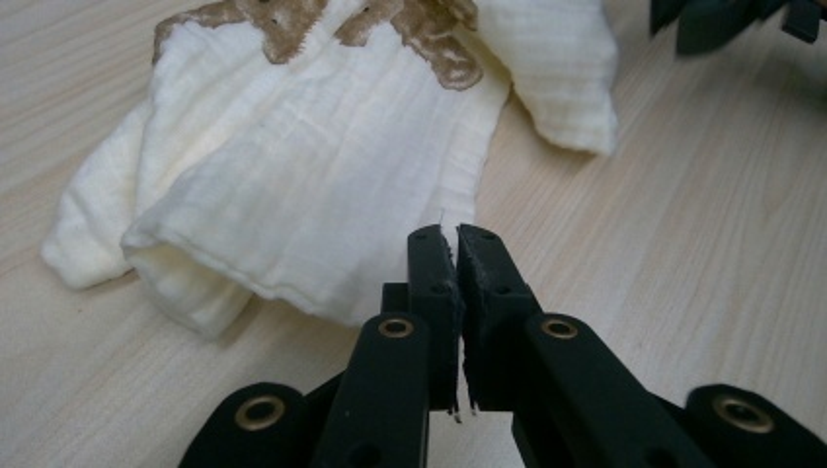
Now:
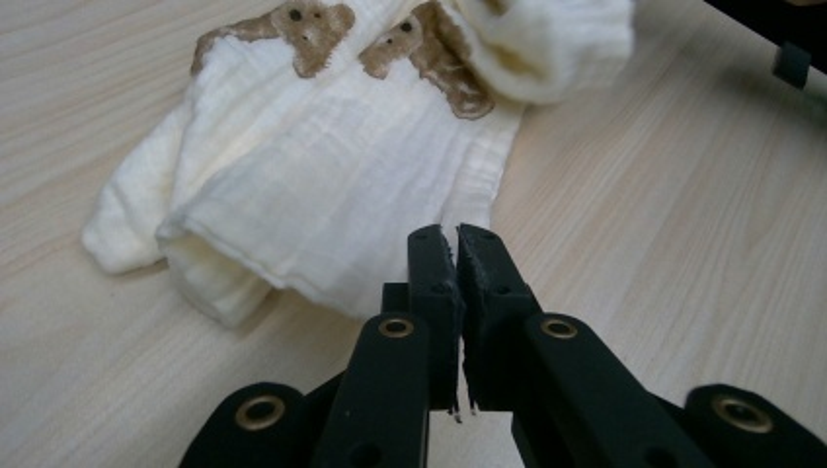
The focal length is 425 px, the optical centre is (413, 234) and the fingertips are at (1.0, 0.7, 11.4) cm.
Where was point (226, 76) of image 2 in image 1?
[186, 65]
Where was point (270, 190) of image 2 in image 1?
[247, 190]
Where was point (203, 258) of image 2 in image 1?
[176, 266]
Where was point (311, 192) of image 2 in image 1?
[290, 190]
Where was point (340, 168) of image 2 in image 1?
[318, 160]
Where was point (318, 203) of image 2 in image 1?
[299, 202]
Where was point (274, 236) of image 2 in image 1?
[257, 243]
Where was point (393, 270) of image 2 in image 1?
[382, 272]
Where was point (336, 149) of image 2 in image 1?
[313, 138]
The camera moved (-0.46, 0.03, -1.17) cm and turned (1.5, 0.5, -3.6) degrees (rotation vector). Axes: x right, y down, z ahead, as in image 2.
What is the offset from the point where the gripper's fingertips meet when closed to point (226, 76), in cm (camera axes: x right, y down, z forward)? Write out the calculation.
Same point in image 1: (186, 65)
Lens distortion: small
Without the rotation = (186, 65) rotated by (-1.5, -0.5, 3.6) degrees = (194, 63)
Shift in x = 194 - 226 = -32 px
Pixels from centre = 194 - 413 = -219 px
Depth = (focal length · move right - pixels from centre · move ahead) / shift = (425 · (-0.46) - (-219) · (-1.17)) / (-32) = (-195.5 - 256.23) / (-32) = -451.73 / (-32) = 14.1 cm
Right of the camera = (x - centre x) · depth / focal length = (226 - 413) · 14.1 / 425 = -6.2 cm
Down from the camera = (y - centre y) · depth / focal length = (76 - 234) · 14.1 / 425 = -5.2 cm
Offset = (right, down, depth) - fingertips = (-6.2, -5.2, 14.1) - (1.0, 0.7, 11.4) = (-7.2, -5.9, 2.7) cm
Would the fingertips close on that exact spot? no
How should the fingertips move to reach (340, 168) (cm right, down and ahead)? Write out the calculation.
Same point in image 1: (318, 160)
Lens distortion: small
Without the rotation = (318, 160) rotated by (-1.5, -0.5, 3.6) degrees = (319, 165)
Shift in x = 319 - 340 = -21 px
Pixels from centre = 319 - 413 = -94 px
Depth = (focal length · move right - pixels from centre · move ahead) / shift = (425 · (-0.46) - (-94) · (-1.17)) / (-21) = (-195.5 - 109.98) / (-21) = -305.48 / (-21) = 14.5 cm
Right of the camera = (x - centre x) · depth / focal length = (340 - 413) · 14.5 / 425 = -2.5 cm
Down from the camera = (y - centre y) · depth / focal length = (168 - 234) · 14.5 / 425 = -2.3 cm
Offset = (right, down, depth) - fingertips = (-2.5, -2.3, 14.5) - (1.0, 0.7, 11.4) = (-3.5, -3.0, 3.1) cm
Would the fingertips close on that exact spot? no
